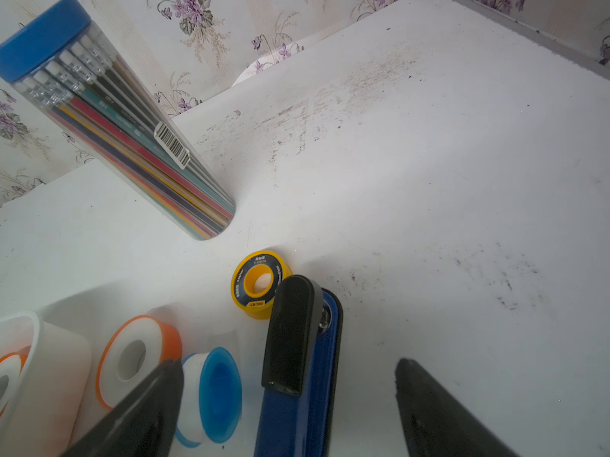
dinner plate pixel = Not in the image
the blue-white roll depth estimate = 16.9 cm
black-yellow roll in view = Yes
